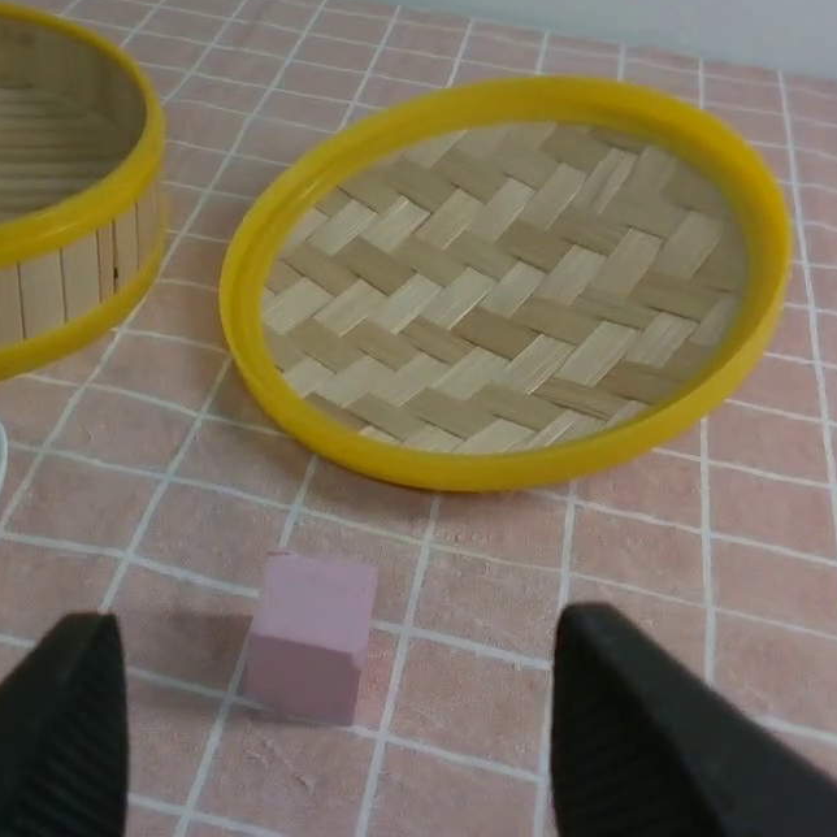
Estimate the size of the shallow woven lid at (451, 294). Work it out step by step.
Actual span ≈ 19.2 cm
Endpoints: (261, 316), (746, 262)
Span in the image = √((746 − 261)² + (316 − 262)²) = 488 px
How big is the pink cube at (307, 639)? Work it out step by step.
Actual span ≈ 4.8 cm
Endpoints: (296, 715), (321, 557)
Span in the image = √((321 − 296)² + (715 − 557)²) = 160 px
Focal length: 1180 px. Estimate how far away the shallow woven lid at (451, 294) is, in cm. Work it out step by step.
Depth = focal length × actual span / span in the image = 1180 × 19.2 / 488 = 46.4 cm
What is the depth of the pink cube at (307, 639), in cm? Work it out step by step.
Depth = focal length × actual span / span in the image = 1180 × 4.8 / 160 = 35.4 cm
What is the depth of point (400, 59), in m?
0.708
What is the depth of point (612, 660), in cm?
10.1
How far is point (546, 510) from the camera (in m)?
0.431
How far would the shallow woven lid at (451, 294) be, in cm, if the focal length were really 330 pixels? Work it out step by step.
Depth = focal length × actual span / span in the image = 330 × 19.2 / 488 = 13.0 cm
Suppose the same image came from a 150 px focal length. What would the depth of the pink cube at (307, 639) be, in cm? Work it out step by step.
Depth = focal length × actual span / span in the image = 150 × 4.8 / 160 = 4.5 cm
